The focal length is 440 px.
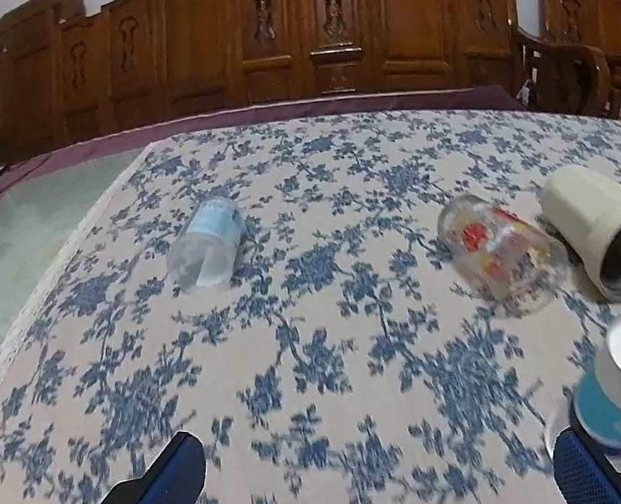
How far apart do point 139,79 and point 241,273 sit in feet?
4.230

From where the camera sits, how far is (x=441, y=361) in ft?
0.913

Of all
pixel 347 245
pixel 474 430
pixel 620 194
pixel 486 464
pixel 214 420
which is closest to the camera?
pixel 486 464

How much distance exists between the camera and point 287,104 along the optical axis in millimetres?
1290

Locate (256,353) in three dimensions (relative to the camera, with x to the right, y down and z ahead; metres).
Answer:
(-0.040, 0.073, 0.309)

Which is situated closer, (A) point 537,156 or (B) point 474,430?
(B) point 474,430

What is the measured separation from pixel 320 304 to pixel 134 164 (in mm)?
509

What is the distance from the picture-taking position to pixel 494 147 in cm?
58.4

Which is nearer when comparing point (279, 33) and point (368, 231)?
point (368, 231)

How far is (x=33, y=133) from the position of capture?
1456 mm

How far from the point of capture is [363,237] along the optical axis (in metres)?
0.417

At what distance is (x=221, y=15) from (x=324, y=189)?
110.3cm

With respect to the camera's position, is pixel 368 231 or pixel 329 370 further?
pixel 368 231

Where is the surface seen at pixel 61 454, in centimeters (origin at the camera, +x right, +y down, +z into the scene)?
(-18.5, 13.3, 25.0)

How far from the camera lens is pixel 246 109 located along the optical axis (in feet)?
4.297

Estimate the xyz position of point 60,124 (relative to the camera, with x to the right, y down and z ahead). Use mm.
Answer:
(-980, -518, 1439)

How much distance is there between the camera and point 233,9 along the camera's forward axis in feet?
4.171

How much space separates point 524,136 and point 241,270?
1.646ft

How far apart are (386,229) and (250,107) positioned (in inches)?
40.64

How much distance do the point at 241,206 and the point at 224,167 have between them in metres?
0.137

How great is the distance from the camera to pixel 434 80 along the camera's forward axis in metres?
1.294

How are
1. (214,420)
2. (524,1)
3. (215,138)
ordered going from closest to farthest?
(214,420) → (215,138) → (524,1)

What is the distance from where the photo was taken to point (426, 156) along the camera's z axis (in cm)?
56.7
